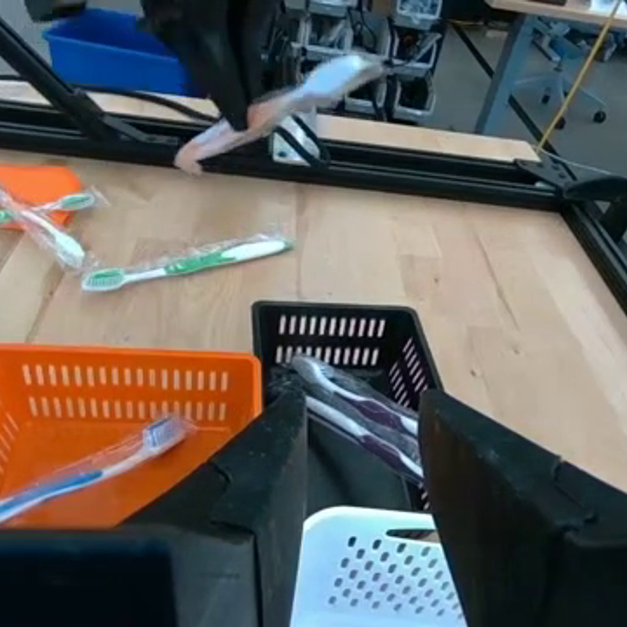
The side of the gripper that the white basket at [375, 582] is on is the right.
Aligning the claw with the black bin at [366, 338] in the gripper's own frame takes 3.1 centimetres to the right and 9.6 centimetres down.
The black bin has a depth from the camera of 39.1 centimetres.
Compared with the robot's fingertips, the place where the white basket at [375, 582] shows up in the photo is lower.
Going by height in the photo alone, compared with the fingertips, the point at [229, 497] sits lower.
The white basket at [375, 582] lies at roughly 24.4 centimetres from the camera.
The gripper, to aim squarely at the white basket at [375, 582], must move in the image down.
